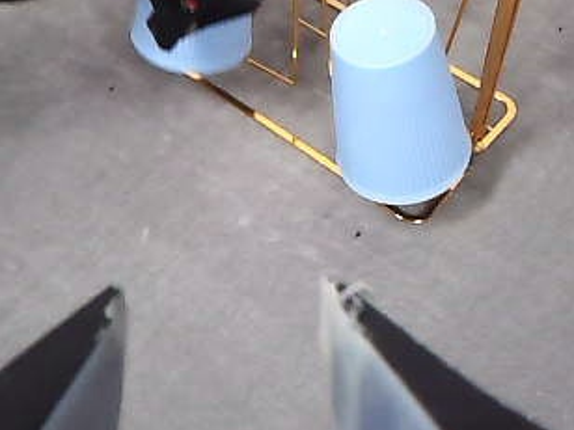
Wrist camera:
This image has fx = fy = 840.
When you look at this photo, can you tell me which of the two, point (x=235, y=205) or the rack at (x=504, y=17), is positioned farther away from the camera that took it? Reply in plain English. Answer: I think point (x=235, y=205).
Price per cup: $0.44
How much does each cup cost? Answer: Each cup costs $0.44.
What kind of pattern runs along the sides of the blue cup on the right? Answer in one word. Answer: Ridges
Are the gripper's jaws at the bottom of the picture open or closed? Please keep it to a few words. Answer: They are open.
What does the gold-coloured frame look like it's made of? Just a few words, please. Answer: Metal wire or rod
